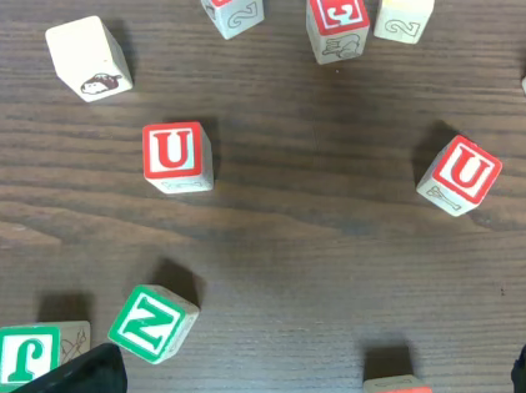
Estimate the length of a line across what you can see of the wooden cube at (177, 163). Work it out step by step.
Real size: about 3.8 cm
Edges: (176, 122), (179, 192)
Size in the image = sqrt((179 - 176)^2 + (192 - 122)^2) = 70 px
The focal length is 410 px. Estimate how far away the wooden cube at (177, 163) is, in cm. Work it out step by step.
Distance from the camera = focal length * real size / size in the image = 410 * 3.8 / 70 = 22.3 cm
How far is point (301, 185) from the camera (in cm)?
24.2
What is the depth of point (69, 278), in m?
0.227
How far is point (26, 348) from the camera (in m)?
0.192
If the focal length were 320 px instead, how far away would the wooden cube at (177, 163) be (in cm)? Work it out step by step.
Distance from the camera = focal length * real size / size in the image = 320 * 3.8 / 70 = 17.4 cm
